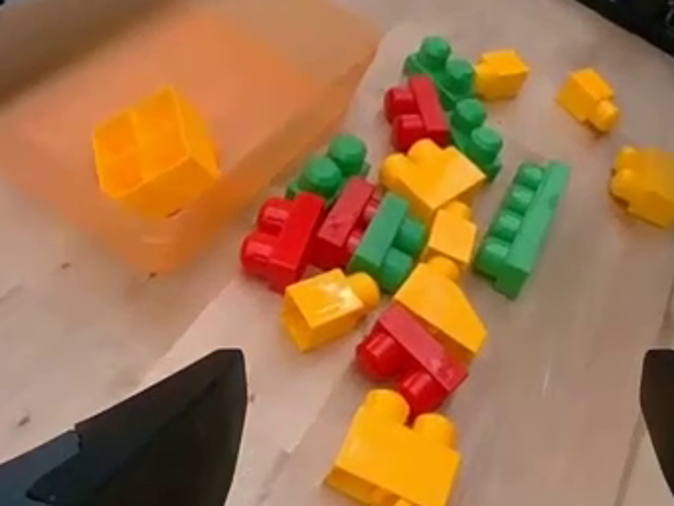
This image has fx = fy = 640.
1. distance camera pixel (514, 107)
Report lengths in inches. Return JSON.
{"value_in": 22.5}
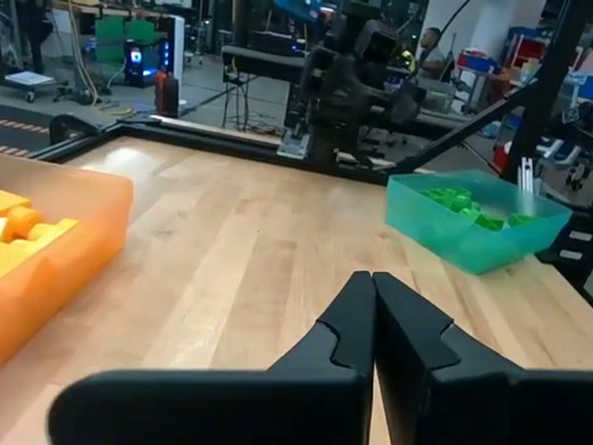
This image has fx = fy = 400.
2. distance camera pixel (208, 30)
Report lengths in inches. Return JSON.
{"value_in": 182.7}
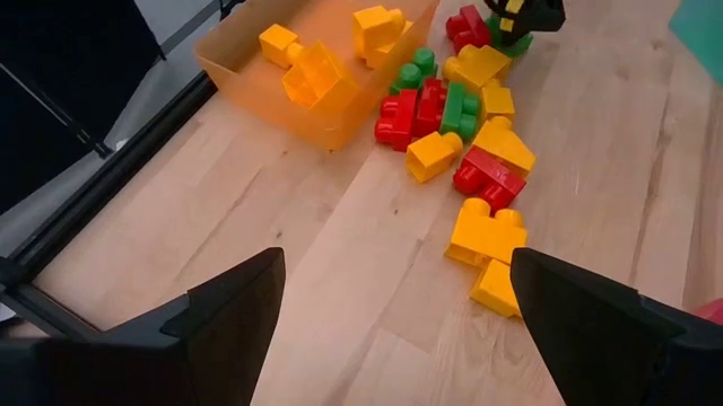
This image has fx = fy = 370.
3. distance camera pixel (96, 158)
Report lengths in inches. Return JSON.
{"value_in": 50.2}
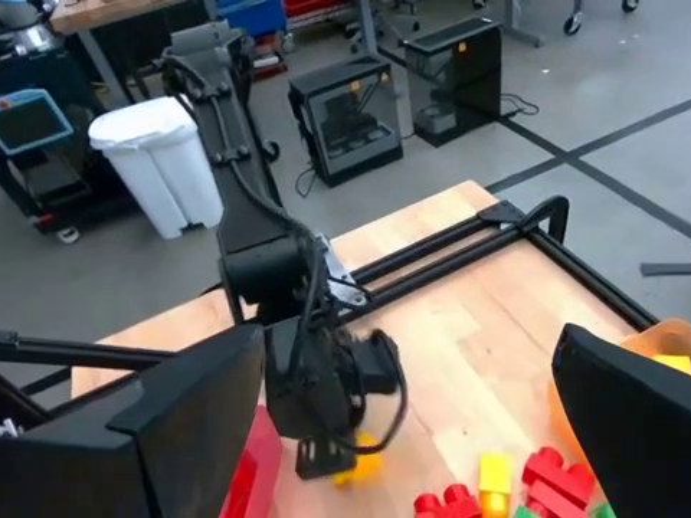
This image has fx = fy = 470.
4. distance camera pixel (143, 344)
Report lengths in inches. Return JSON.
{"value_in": 30.8}
